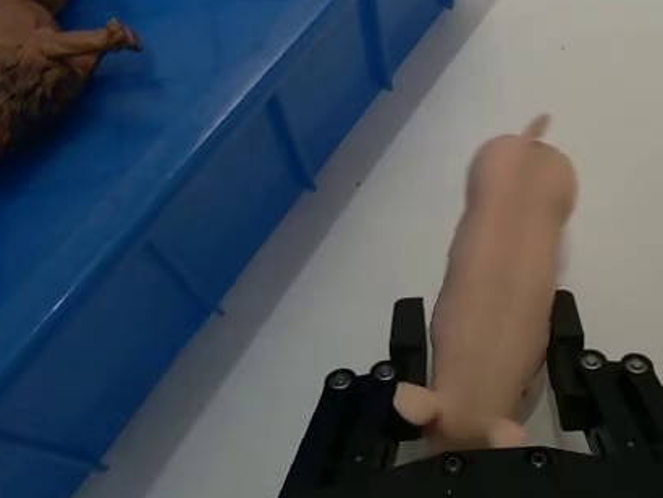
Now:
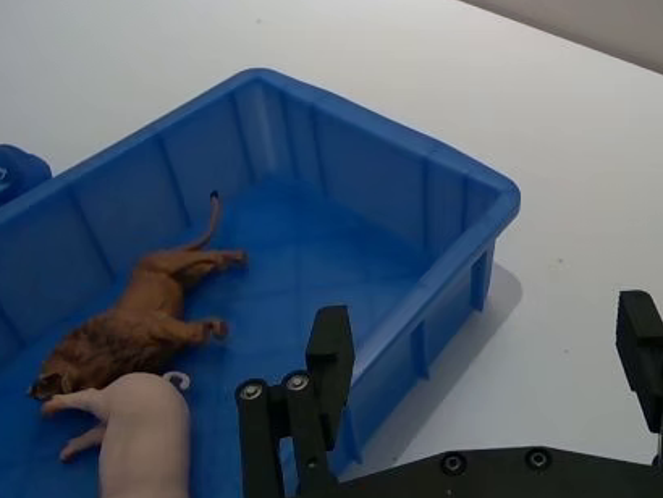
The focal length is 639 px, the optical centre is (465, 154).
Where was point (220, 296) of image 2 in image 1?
[104, 18]
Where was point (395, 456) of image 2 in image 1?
[358, 182]
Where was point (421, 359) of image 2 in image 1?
[378, 62]
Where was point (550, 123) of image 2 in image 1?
out of view
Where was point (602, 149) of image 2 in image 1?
out of view
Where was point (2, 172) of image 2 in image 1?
out of view
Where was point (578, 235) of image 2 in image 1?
out of view
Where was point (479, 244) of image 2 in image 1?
out of view
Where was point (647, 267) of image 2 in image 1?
out of view
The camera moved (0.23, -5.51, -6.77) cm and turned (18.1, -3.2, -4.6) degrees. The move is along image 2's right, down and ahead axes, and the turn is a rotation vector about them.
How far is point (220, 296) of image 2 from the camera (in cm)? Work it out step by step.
In image 1: (104, 18)
Lens distortion: small
Corrected for the turn = (104, 18) rotated by (-18.1, 3.2, 4.6) degrees = (161, 197)
Shift in y = 197 − 296 = -99 px
Pixels from centre = 197 − 154 = 43 px
Depth = (focal length × move down − pixels from centre × move ahead) / shift = (639 × (-5.51) − 43 × (-6.77)) / (-99) = (-3520.89 − (-291.11)) / (-99) = -3229.78 / (-99) = 32.6 cm
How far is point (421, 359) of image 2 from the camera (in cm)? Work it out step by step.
In image 1: (378, 62)
Lens distortion: small
Corrected for the turn = (378, 62) rotated by (-18.1, 3.2, 4.6) degrees = (414, 260)
Shift in y = 260 − 359 = -99 px
Pixels from centre = 260 − 154 = 106 px
Depth = (focal length × move down − pixels from centre × move ahead) / shift = (639 × (-5.51) − 106 × (-6.77)) / (-99) = (-3520.89 − (-717.62)) / (-99) = -2803.27 / (-99) = 28.3 cm
